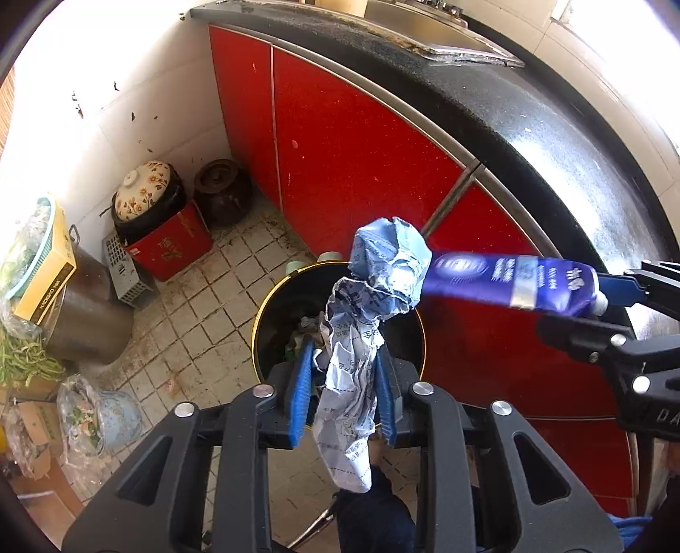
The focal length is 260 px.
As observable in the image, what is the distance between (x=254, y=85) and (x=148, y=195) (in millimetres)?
430

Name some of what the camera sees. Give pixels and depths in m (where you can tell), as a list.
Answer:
- red cabinet doors (340, 148): 0.373 m
- white tiled wall (107, 106)

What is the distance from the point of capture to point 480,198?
0.229 m

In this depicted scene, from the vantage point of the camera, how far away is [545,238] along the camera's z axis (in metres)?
0.171

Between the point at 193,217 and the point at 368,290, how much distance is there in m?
0.799

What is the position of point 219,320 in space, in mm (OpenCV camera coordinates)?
(-413, 153, 813)

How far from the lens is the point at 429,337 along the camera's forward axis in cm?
51.5

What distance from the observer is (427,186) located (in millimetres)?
284

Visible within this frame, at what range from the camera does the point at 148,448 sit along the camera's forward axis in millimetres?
43

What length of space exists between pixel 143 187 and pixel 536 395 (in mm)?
1029

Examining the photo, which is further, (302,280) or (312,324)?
(312,324)

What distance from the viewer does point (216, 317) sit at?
2.675 feet

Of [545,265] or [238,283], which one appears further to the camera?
[238,283]

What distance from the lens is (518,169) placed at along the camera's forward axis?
0.147 m

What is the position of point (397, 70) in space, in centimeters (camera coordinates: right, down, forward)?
(4.9, -17.6, 16.8)

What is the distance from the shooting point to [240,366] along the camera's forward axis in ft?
2.521

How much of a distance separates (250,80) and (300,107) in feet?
0.669

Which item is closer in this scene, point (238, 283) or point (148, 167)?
point (148, 167)
